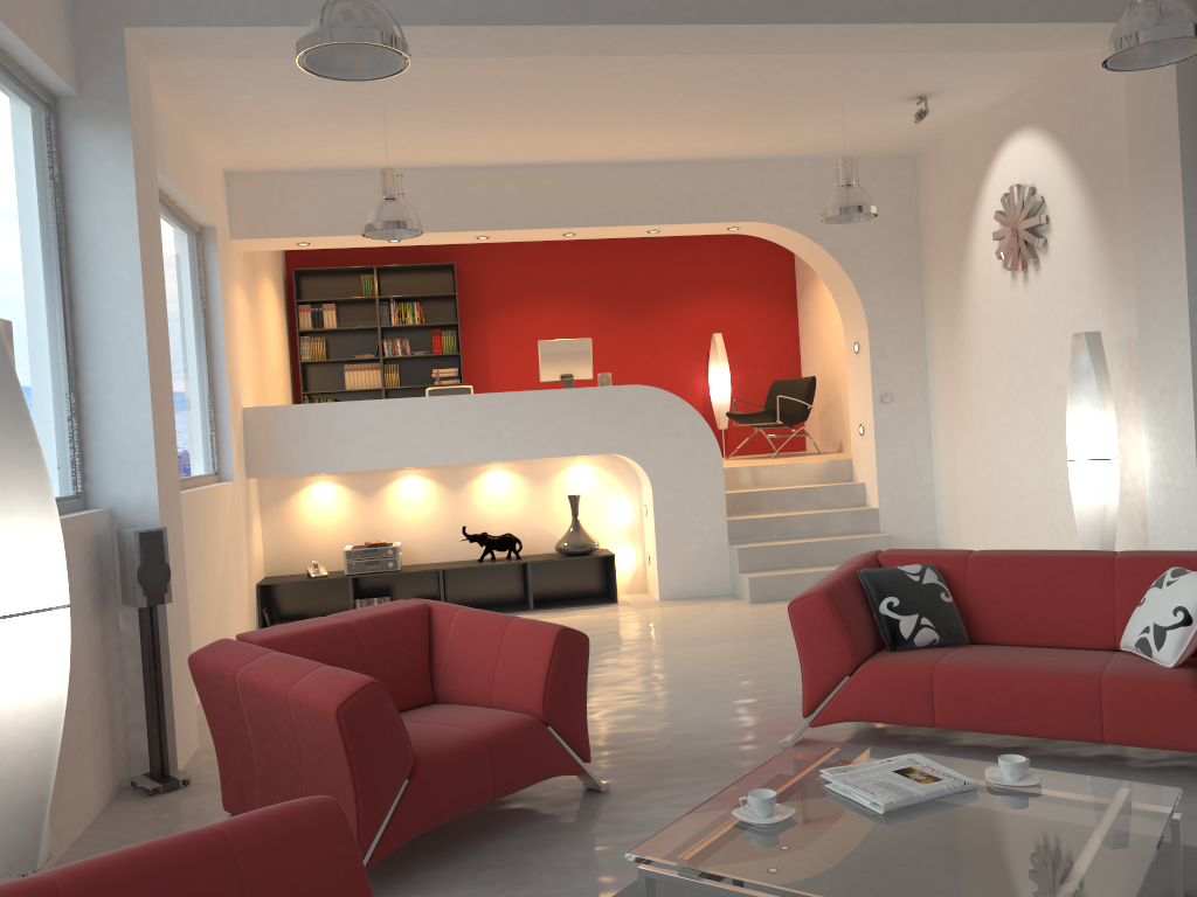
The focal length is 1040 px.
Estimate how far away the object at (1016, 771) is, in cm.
305.7
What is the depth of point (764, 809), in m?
2.87
